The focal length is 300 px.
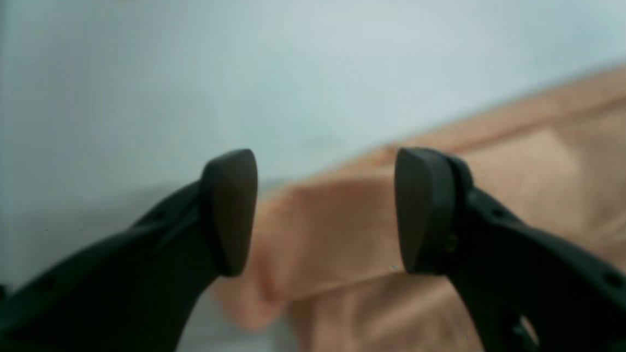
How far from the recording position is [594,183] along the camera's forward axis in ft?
0.480

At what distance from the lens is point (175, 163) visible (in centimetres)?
22.5

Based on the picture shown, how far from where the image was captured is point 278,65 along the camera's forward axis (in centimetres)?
20.4

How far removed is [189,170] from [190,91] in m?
0.058

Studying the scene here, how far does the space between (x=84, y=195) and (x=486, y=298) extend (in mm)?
288

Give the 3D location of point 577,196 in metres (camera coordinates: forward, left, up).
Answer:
(0.148, -0.142, -0.011)

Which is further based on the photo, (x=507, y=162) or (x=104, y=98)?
(x=104, y=98)

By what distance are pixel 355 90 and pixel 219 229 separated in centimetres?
13.3

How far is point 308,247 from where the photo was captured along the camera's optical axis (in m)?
0.176

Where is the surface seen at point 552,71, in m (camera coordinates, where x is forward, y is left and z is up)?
(0.151, -0.129, 0.056)

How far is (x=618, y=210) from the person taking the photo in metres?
0.141

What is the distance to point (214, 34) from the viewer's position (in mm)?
221

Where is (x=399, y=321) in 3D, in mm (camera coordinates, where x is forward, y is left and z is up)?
(164, -50, -84)

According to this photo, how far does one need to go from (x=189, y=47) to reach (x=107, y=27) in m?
0.085

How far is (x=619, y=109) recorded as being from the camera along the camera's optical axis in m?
0.146

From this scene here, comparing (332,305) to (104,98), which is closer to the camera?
(332,305)

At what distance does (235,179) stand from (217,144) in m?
0.125

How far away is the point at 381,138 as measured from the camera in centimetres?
18.0

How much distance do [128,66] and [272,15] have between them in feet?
0.412

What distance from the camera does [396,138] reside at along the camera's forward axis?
0.177 meters
